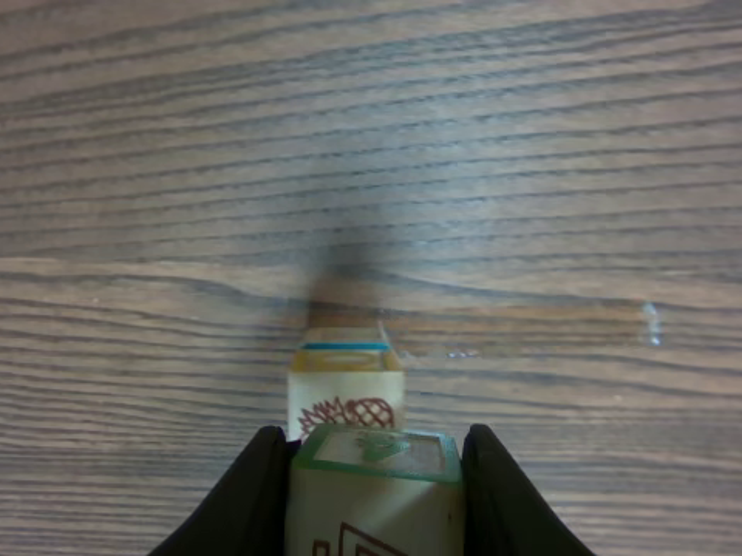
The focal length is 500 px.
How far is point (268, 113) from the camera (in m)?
0.184
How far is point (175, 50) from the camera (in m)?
0.183
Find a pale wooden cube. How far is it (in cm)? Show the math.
Pixel: (377, 494)
Opposite edges: (289, 490), (462, 490)
Span in the image = 462 - 289 = 173 px
Actual span ≈ 2.8 cm
Depth = focal length × actual span / span in the image = 500 × 2.8 / 173 = 8.1 cm
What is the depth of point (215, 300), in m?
0.188
